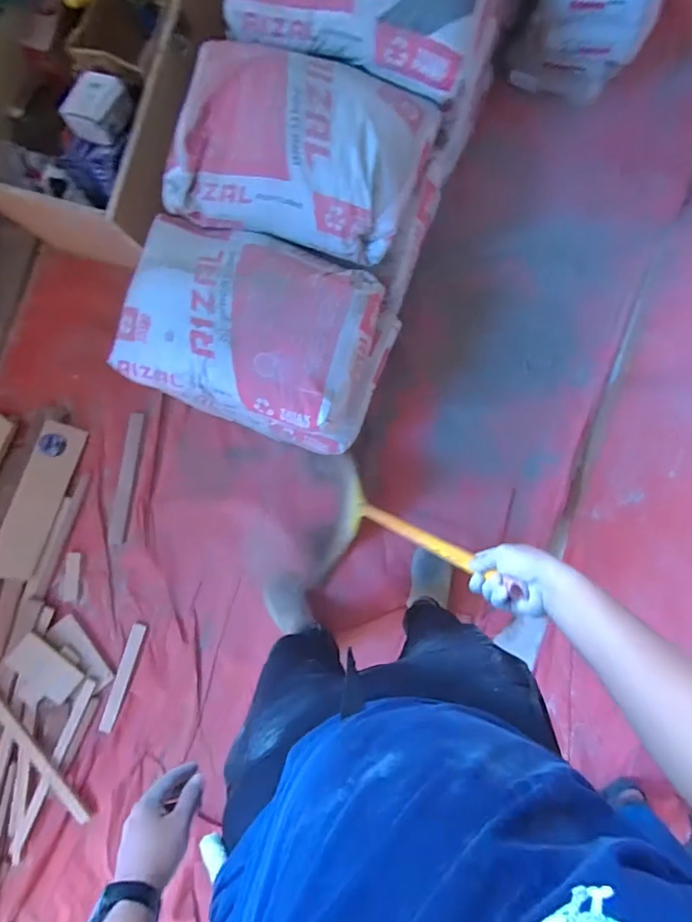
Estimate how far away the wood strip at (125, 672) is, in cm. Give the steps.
Endpoints: (142, 623), (104, 734)
Actual span ≈ 35.7 cm
Span in the image = √((142 − 104)² + (734 − 623)²) = 117 px
Focal length ≈ 480 px
Distance from the camera = focal length × actual span ÷ span in the image = 480 × 35.7 ÷ 117 = 146.5 cm
